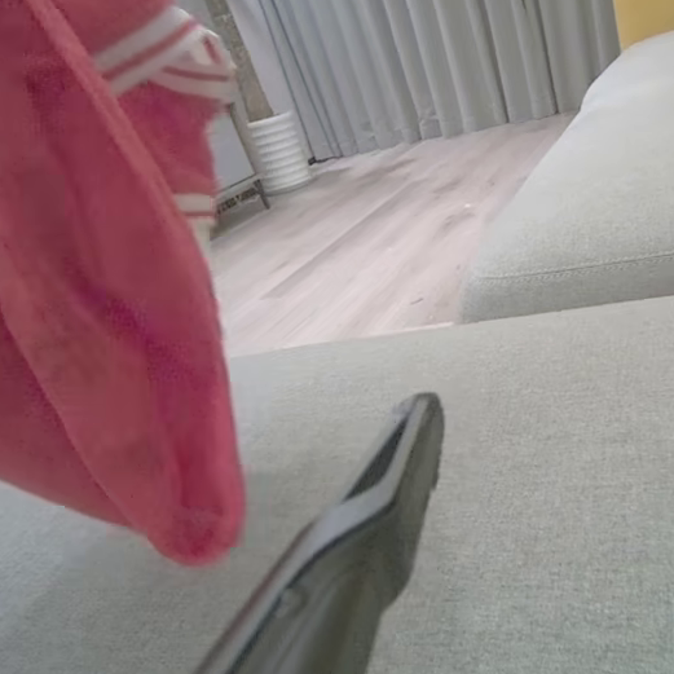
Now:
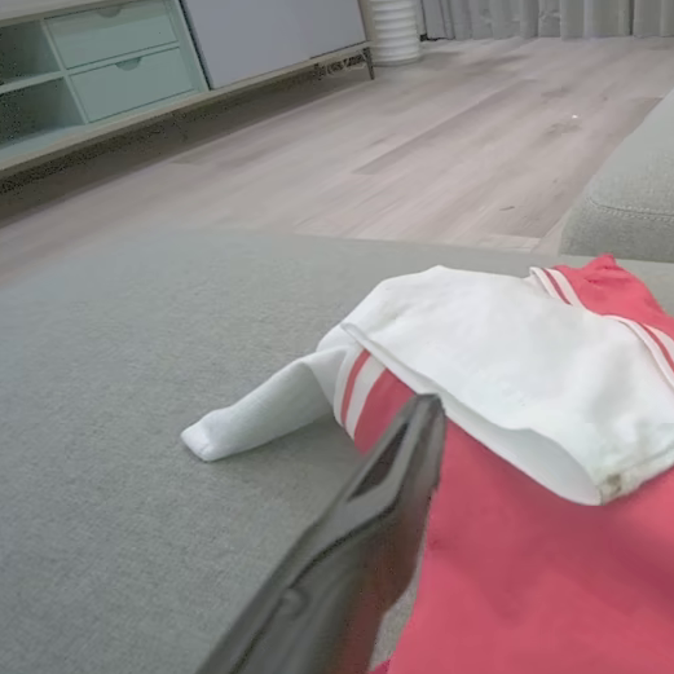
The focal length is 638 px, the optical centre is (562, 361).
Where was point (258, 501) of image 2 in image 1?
[174, 592]
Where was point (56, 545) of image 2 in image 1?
out of view
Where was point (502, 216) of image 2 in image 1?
[413, 310]
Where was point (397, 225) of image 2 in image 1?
[312, 339]
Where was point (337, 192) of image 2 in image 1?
[247, 320]
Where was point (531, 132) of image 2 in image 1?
[428, 227]
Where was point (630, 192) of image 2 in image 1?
[505, 260]
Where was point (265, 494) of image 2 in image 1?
[180, 585]
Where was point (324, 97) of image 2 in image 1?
[222, 234]
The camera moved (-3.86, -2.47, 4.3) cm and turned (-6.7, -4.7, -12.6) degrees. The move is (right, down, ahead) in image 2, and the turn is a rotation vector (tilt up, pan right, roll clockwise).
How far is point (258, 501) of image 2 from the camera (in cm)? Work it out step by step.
Match in image 1: (174, 592)
Lens distortion: small
Without the rotation = (174, 592) rotated by (6.7, 4.7, 12.6) degrees = (221, 426)
Disparity in y = 426 - 501 = -75 px
Pixels from centre = 426 - 361 = 65 px
Depth = (focal length × move down - pixels from centre × move ahead) / disparity = (638 × (-2.47) - 65 × 4.3) / (-75) = (-1575.86 - 279.5) / (-75) = -1855.36 / (-75) = 24.7 cm
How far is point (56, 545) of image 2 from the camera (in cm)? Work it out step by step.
Match in image 1: out of view, so can't triangulate
Estimated depth ≈ 24.4 cm
